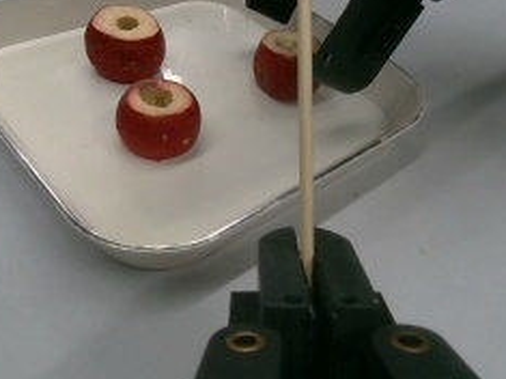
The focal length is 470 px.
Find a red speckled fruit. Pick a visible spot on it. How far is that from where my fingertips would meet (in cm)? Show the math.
Where the fingertips would meet: at (292, 272), depth ≈ 11.4 cm
Red speckled fruit: at (123, 33), depth ≈ 17.9 cm
Ahead = object depth - fingertip depth = 17.9 - 11.4 = 6.5 cm
Right of the fingertips ≈ -5.9 cm
Down from the fingertips ≈ -8.7 cm
Straight-line distance = sqrt(ahead^2 + right^2 + down^2) = sqrt(6.5^2 + (-5.9)^2 + (-8.7)^2) = 12.4 cm
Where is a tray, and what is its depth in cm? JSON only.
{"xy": [162, 212], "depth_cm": 15.3}
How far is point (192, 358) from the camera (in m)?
0.125
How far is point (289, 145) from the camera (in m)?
0.183
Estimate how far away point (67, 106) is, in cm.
17.9
